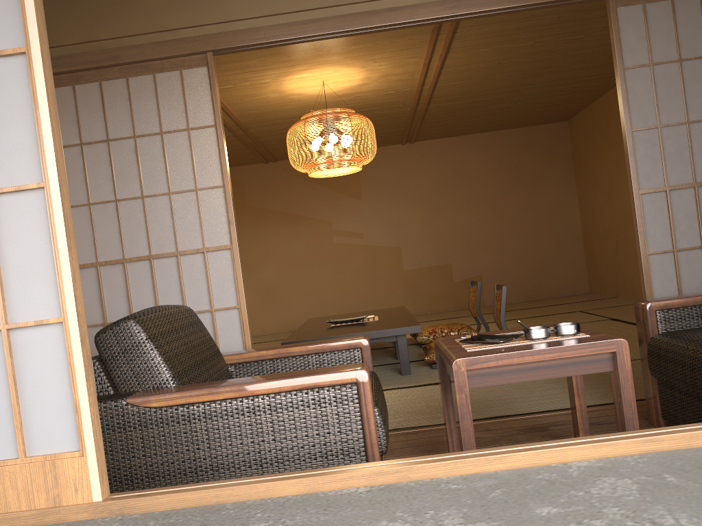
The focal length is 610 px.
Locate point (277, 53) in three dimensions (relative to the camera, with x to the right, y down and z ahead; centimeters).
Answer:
(-56, -168, 460)

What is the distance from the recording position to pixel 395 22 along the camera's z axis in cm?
286

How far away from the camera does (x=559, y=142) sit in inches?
344

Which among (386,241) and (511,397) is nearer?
(511,397)

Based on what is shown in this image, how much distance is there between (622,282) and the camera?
7.56 m

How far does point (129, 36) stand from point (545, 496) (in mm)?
2848

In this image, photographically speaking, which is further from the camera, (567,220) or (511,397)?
(567,220)

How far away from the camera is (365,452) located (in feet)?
5.77

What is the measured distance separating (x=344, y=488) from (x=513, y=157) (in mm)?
8140

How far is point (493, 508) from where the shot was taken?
106 cm

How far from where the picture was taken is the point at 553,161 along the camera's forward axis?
344 inches

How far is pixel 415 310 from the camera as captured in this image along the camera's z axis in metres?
8.83

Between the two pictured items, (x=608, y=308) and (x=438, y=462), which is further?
(x=608, y=308)

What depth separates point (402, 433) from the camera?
2918mm

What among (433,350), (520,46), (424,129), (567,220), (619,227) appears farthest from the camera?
(567,220)

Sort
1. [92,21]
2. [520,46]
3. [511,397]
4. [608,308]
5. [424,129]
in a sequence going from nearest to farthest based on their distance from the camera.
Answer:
[92,21] → [511,397] → [520,46] → [608,308] → [424,129]

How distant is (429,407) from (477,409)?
0.95 ft

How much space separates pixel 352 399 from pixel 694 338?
1.30 metres

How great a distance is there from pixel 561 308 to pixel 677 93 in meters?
4.27

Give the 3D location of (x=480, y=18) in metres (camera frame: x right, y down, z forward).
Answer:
(0.94, -1.87, 4.44)

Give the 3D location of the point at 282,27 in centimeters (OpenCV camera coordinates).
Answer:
(-32, -117, 288)

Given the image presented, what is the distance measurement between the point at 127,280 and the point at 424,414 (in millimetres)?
1655

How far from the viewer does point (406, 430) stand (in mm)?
2957
